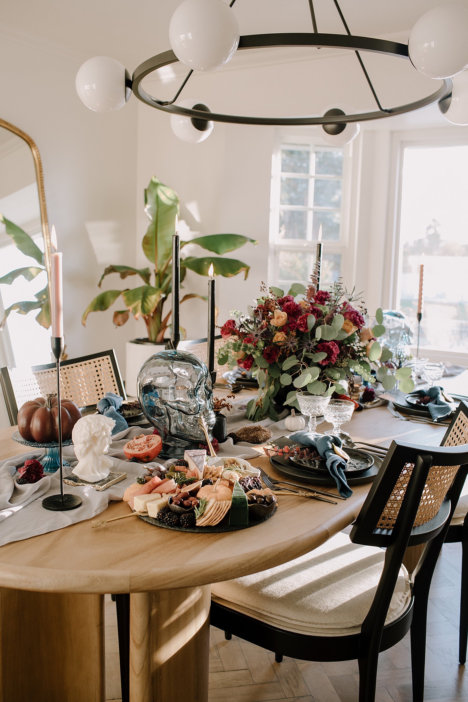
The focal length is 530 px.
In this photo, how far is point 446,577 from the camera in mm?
2184

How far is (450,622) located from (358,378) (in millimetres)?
994

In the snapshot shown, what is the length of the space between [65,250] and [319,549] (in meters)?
3.20

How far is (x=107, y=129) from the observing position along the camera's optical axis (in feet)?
13.5

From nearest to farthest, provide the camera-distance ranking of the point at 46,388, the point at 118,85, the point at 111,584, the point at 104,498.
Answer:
the point at 111,584 < the point at 104,498 < the point at 118,85 < the point at 46,388

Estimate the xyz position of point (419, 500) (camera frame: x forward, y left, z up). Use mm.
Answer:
(1044, -362, -293)

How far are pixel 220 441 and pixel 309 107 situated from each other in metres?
3.10

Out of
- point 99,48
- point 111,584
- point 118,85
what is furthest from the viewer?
point 99,48

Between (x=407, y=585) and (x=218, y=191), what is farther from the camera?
(x=218, y=191)

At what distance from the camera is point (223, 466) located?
3.79 ft

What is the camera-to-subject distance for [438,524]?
3.95 feet

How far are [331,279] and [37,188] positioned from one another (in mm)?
2282

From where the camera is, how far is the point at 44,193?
3.67 m

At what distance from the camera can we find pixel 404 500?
3.47 ft

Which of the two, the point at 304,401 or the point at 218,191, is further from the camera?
the point at 218,191

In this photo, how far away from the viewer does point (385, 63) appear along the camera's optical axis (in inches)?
138

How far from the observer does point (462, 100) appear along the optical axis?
1678 mm

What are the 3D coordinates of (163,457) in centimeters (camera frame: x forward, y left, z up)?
(132, 17, -26)

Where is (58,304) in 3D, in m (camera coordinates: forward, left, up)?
(0.94, 0.31, 0.08)

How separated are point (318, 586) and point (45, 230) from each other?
3.17 meters

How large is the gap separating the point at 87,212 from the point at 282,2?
76.9 inches

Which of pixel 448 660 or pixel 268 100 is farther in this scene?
pixel 268 100

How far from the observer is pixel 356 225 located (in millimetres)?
4117
